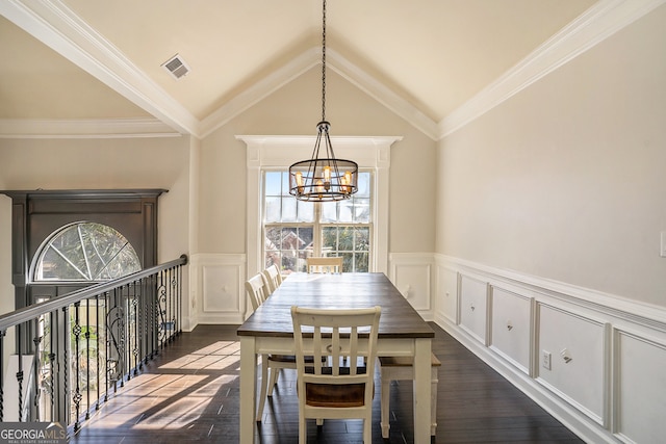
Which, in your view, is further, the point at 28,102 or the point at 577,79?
the point at 28,102

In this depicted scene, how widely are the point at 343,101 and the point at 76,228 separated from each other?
3.82 m

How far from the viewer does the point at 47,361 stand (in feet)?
13.3

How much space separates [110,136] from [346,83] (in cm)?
307

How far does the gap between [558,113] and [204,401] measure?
3323 mm

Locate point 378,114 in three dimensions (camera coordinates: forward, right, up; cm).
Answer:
(431, 61, 144)

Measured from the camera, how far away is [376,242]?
4379 millimetres

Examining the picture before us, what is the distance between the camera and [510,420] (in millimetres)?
2223

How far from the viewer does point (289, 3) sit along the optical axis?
9.87 ft

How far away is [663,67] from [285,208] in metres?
3.70

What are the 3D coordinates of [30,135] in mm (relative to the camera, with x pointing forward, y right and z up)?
(4004, -3776, 1079)

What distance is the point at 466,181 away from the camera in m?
3.58

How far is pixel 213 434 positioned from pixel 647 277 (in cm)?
265

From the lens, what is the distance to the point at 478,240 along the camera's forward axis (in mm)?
3326

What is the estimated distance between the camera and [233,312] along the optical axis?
4.27 meters

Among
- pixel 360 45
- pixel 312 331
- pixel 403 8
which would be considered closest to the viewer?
pixel 312 331

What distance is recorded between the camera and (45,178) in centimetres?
401

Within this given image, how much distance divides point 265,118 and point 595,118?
3.49 meters

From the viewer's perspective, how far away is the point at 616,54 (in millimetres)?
1835

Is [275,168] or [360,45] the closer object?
[360,45]

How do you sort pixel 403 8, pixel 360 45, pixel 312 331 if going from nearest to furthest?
1. pixel 312 331
2. pixel 403 8
3. pixel 360 45

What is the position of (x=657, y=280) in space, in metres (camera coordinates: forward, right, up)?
(1.61, 1.63, -0.29)

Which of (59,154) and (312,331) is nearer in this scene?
(312,331)
